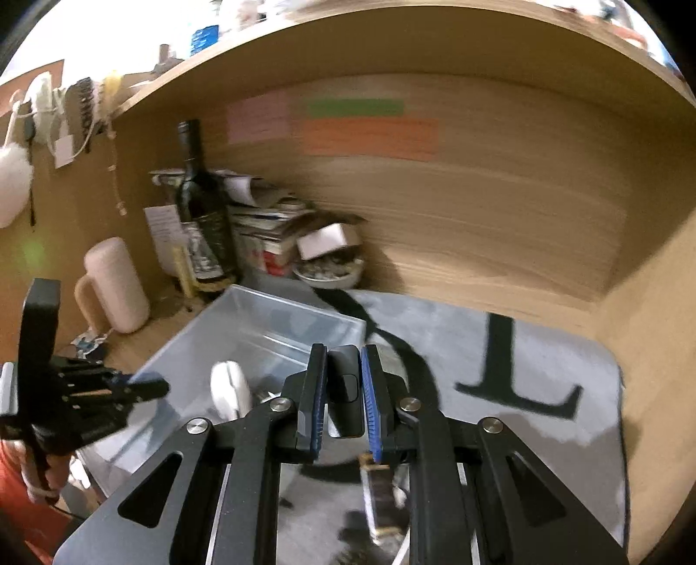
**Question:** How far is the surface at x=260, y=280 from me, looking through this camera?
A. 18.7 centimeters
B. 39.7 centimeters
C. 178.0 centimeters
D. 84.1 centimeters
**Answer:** B.

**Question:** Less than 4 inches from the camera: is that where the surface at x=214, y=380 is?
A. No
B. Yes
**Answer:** A.

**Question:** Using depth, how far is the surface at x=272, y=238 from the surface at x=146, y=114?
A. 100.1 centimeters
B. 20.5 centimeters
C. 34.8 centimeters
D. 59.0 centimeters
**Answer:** C.

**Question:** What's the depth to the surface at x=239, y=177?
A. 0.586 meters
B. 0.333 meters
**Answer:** B.

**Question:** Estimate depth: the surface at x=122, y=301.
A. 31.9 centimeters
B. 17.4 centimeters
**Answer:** A.

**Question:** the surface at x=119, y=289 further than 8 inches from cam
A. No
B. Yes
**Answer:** B.

